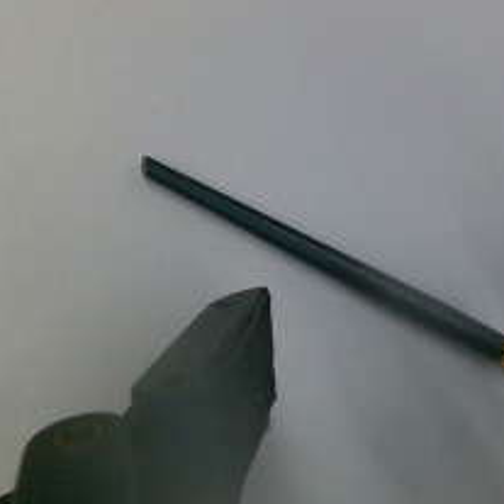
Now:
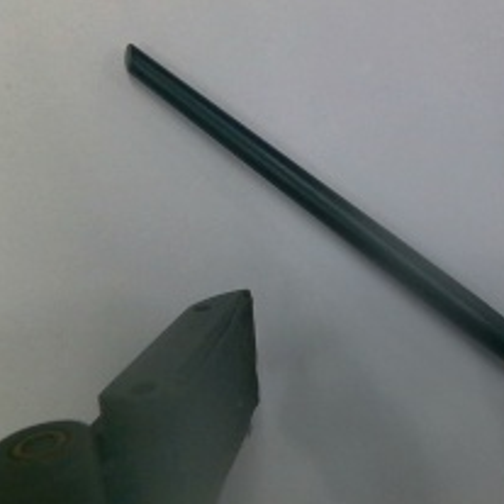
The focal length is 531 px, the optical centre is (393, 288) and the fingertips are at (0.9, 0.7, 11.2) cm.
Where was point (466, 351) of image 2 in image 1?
[448, 354]
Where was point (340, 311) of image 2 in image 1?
[338, 337]
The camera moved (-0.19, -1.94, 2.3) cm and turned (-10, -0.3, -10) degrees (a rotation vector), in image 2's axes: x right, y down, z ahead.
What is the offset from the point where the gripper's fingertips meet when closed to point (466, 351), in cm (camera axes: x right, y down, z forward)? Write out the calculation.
In image 1: (448, 354)
Lens distortion: small
With the camera's turn undone = (448, 354) rotated by (10, 0.3, 10) degrees = (446, 270)
Shift in y = 270 − 351 = -81 px
Pixels from centre = 270 − 288 = -18 px
Depth = (focal length × move down − pixels from centre × move ahead) ÷ shift = (531 × (-1.94) − (-18) × 2.3) ÷ (-81) = (-1030.14 − (-41.4)) ÷ (-81) = -988.74 ÷ (-81) = 12.2 cm
Right of the camera = (x − centre x) × depth ÷ focal length = (466 − 393) × 12.2 ÷ 531 = 1.7 cm
Down from the camera = (y − centre y) × depth ÷ focal length = (351 − 288) × 12.2 ÷ 531 = 1.4 cm
From the fingertips = (right, down, depth) − fingertips = (1.7, 1.4, 12.2) − (0.9, 0.7, 11.2) = (0.8, 0.7, 1.0) cm
Between the fingers? maybe
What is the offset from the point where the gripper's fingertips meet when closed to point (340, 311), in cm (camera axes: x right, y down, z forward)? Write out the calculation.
In image 1: (338, 337)
Lens distortion: small
With the camera's turn undone = (338, 337) rotated by (10, 0.3, 10) degrees = (341, 234)
Shift in y = 234 − 311 = -77 px
Pixels from centre = 234 − 288 = -54 px
Depth = (focal length × move down − pixels from centre × move ahead) ÷ shift = (531 × (-1.94) − (-54) × 2.3) ÷ (-77) = (-1030.14 − (-124.2)) ÷ (-77) = -905.94 ÷ (-77) = 11.8 cm
Right of the camera = (x − centre x) × depth ÷ focal length = (340 − 393) × 11.8 ÷ 531 = -1.2 cm
Down from the camera = (y − centre y) × depth ÷ focal length = (311 − 288) × 11.8 ÷ 531 = 0.5 cm
From the fingertips = (right, down, depth) − fingertips = (-1.2, 0.5, 11.8) − (0.9, 0.7, 11.2) = (-2.1, -0.2, 0.6) cm
Between the fingers? maybe
